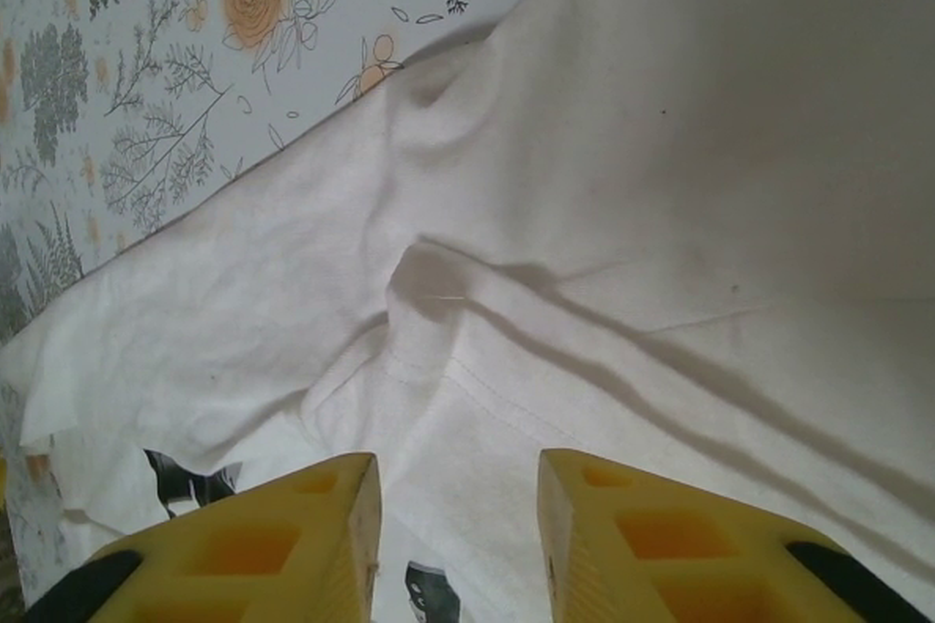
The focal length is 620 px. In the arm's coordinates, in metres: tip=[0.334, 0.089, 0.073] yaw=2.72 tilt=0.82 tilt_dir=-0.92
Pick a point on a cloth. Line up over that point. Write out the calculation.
Cloth: at (638, 228)
Spot straight below the gripper: (640, 384)
Error right in the image ≈ 0.000 m
Error up in the image ≈ 0.035 m
Image right, in the arm's axes = (cos(yaw), sin(yaw)) = (cos(2.72), sin(2.72)) = (-0.912, 0.409)
Image up, in the arm's axes = (-sin(yaw), cos(yaw)) = (-0.409, -0.912)
Move = error right × image right + error up × image up = 0.000 × (-0.912, 0.409) + 0.035 × (-0.409, -0.912) = (-0.014, -0.032) m
New position = tip + move = (0.334, 0.089) + (-0.014, -0.032) = (0.320, 0.057) m
Length of the move = √((-0.014)² + (-0.032)²) = 0.035 m
Already lined up (within 0.02 m)? 0.035 ≥ 0.02, so no
